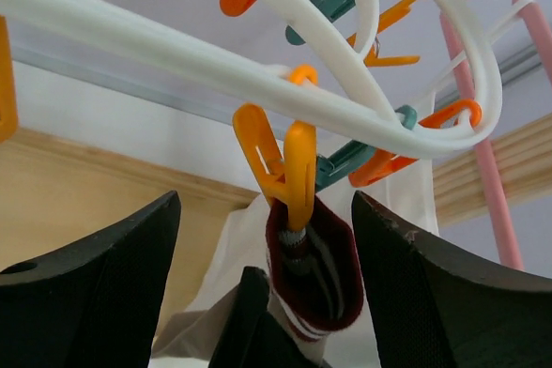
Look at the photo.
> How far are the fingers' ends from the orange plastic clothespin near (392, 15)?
131 millimeters
